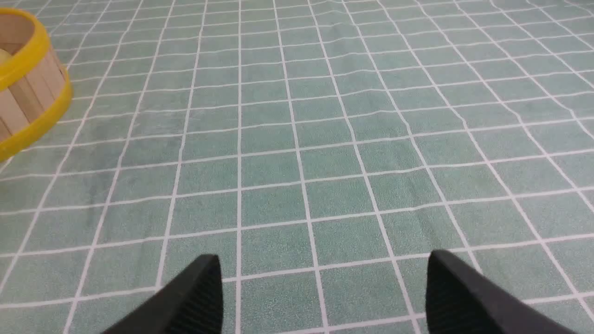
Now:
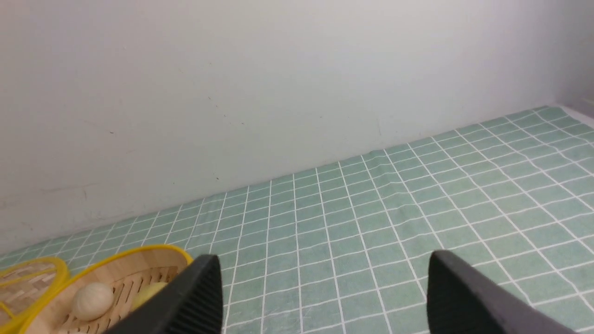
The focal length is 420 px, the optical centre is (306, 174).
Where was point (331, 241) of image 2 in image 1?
[242, 48]
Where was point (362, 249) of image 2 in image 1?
[279, 60]
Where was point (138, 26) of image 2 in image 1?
out of view
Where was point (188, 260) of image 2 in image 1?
[39, 29]
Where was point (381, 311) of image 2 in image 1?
[289, 122]
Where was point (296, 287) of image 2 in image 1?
[187, 89]
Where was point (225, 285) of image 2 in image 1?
[95, 77]
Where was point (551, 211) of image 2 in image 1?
[504, 48]
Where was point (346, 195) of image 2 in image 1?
[271, 7]
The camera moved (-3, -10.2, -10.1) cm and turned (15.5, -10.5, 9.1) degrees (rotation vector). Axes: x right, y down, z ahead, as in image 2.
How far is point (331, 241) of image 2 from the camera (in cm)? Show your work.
Same point in image 1: (242, 48)
Lens distortion: small
Corrected for the turn = (242, 48) rotated by (-15.5, 10.5, -9.1) degrees = (311, 171)
Disparity in y = 171 - 241 = -70 px
Pixels from centre = 171 - 174 = -3 px
Depth = (focal length * move down - pixels from centre * move ahead) / disparity = (420 * (-10.2) - (-3) * (-10.1)) / (-70) = (-4284 - 30.3) / (-70) = -4314.3 / (-70) = 61.6 cm
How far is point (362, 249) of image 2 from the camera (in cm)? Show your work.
Same point in image 1: (279, 60)
Lens distortion: small
Corrected for the turn = (279, 60) rotated by (-15.5, 10.5, -9.1) degrees = (348, 175)
Disparity in y = 175 - 249 = -74 px
Pixels from centre = 175 - 174 = 1 px
Depth = (focal length * move down - pixels from centre * move ahead) / disparity = (420 * (-10.2) - 1 * (-10.1)) / (-74) = (-4284 - (-10.1)) / (-74) = -4273.9 / (-74) = 57.8 cm
